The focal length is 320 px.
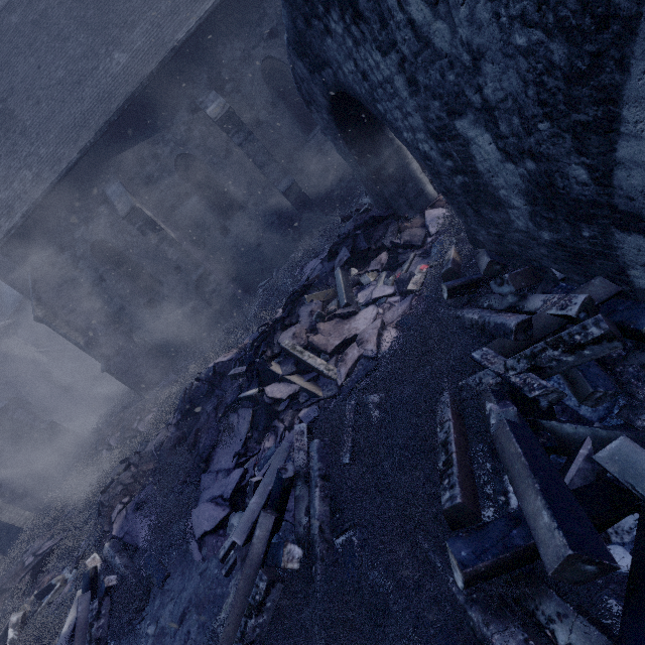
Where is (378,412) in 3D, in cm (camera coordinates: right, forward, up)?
(63, 365, -102)

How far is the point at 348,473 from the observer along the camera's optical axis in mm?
3197

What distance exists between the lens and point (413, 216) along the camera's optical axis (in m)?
6.98

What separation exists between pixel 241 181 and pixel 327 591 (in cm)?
1210

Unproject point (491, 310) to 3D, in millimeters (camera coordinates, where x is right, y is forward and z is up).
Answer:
(1792, 3424, 123)

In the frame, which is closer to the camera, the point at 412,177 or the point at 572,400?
the point at 572,400

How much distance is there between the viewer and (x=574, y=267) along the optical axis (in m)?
2.74

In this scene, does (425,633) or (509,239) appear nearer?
(425,633)

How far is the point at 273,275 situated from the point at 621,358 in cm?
1091

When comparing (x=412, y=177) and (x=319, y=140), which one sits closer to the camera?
(x=412, y=177)

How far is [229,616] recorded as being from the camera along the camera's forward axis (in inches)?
123

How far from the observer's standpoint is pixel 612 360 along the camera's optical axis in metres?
2.52

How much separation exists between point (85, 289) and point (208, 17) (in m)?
9.96

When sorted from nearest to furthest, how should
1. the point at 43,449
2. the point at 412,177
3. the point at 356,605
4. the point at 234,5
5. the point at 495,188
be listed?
1. the point at 356,605
2. the point at 495,188
3. the point at 412,177
4. the point at 234,5
5. the point at 43,449

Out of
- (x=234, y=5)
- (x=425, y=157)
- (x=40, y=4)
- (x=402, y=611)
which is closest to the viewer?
(x=402, y=611)

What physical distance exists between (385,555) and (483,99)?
136 inches

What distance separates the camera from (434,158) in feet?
11.1

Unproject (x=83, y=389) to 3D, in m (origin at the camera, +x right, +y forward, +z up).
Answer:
(-15.13, 20.39, -4.24)

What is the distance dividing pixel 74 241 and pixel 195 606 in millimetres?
12230

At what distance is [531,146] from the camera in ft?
7.06

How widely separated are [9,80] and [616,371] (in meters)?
18.4

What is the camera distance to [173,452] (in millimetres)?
7039

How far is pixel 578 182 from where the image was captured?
6.73 feet
